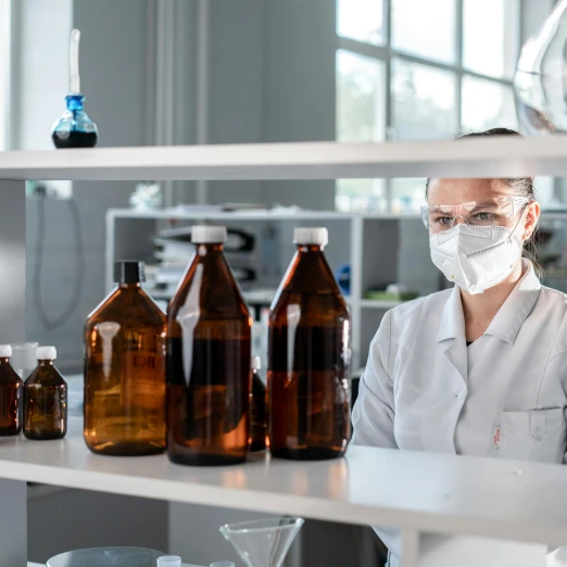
What's the minimum gripper opening that fits around the large amber bottle near 209,358 (meters)?
The span of the large amber bottle near 209,358 from edge to edge is 0.09 m.

What size is the large amber bottle near 209,358 along its longest edge (meters)?
The span of the large amber bottle near 209,358 along its longest direction is 0.24 m.

How long is the safety glasses please (meters)?
The longest side of the safety glasses is approximately 0.16 m.

